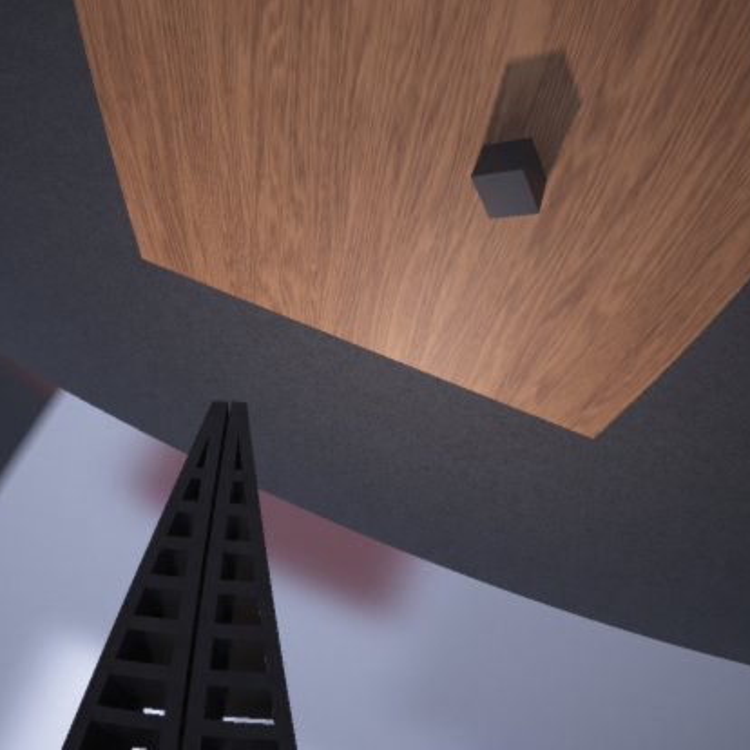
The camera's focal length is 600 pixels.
the cube left/right of gripper:
Right
pixel (747, 238) left/right of gripper:
Right
pixel (711, 191) left/right of gripper:
Right
pixel (412, 122) left/right of gripper:
Right
